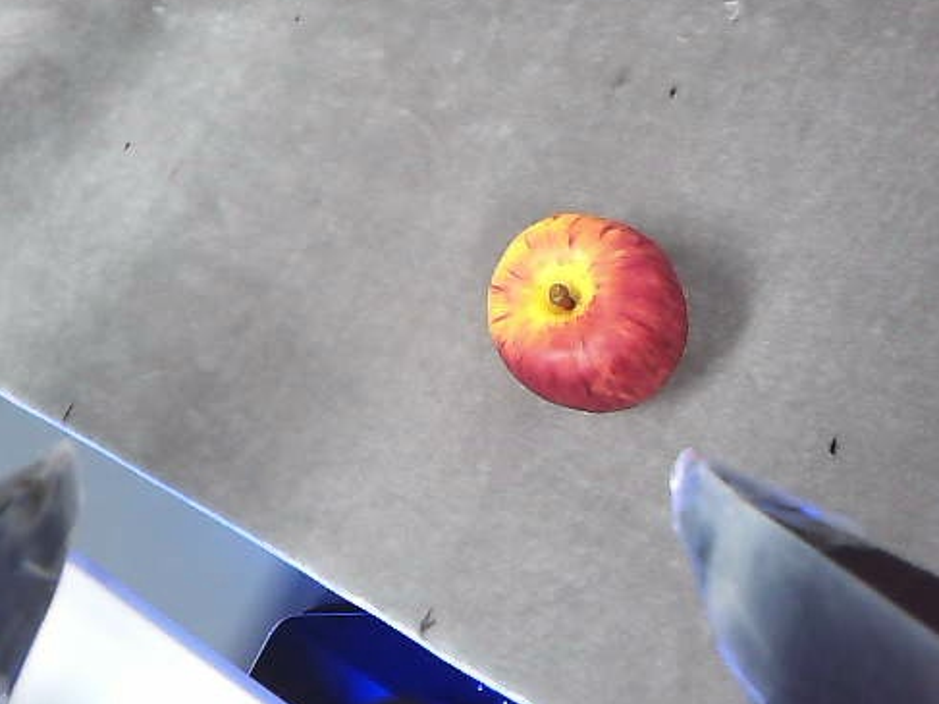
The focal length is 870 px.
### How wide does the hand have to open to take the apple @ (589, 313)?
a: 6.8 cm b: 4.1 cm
a

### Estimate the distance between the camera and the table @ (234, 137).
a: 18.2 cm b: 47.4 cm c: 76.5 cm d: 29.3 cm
b

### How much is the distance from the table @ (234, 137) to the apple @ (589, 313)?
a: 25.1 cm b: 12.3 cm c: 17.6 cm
a

